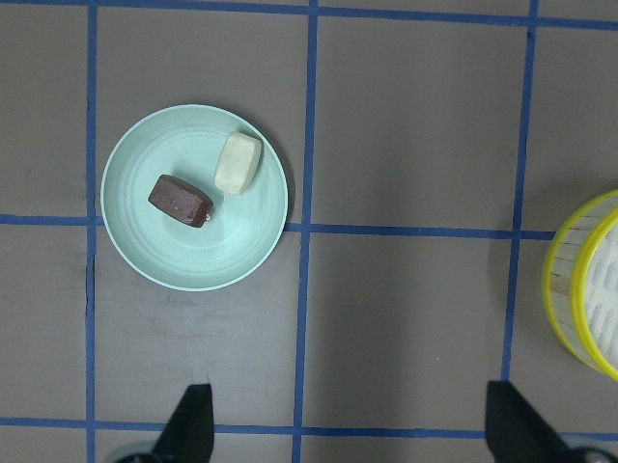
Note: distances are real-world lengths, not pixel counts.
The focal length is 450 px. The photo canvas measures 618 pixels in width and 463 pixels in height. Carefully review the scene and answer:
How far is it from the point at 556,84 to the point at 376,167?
0.224m

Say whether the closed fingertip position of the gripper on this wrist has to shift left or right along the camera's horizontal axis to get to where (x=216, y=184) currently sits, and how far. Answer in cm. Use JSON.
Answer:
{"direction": "left", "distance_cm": 11.2}

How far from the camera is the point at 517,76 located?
0.502 metres

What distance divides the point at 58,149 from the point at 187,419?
47.5 centimetres

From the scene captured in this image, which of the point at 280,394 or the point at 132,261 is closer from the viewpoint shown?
the point at 132,261

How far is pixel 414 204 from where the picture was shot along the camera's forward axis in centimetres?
51.1

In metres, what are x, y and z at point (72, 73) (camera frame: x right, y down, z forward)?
(-0.267, -0.174, 0.494)

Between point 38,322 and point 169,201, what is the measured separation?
8.82 inches

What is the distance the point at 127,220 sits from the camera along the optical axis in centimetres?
49.7

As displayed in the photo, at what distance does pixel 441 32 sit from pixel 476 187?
178 mm

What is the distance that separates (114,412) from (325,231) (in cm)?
32.7

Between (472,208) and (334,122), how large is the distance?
0.186 m

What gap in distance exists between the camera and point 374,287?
1.695 ft

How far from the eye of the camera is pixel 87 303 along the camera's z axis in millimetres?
513

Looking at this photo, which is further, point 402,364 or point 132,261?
point 402,364

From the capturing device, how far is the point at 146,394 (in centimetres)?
52.2

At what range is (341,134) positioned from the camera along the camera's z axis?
50.4 cm

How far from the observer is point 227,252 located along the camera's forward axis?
0.507 meters

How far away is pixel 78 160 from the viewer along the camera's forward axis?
0.501 metres

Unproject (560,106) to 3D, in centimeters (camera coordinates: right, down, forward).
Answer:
(28.0, -14.1, 50.5)

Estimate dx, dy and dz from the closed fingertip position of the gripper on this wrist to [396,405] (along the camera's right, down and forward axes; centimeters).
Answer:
(8.6, 14.8, 36.7)

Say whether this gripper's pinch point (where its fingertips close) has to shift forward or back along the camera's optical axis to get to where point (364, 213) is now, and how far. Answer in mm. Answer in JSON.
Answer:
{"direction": "forward", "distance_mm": 350}

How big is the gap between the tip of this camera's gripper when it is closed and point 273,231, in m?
0.341

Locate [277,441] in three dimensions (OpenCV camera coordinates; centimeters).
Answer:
(-4.2, 24.9, 52.7)

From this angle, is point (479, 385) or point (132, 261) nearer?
point (132, 261)
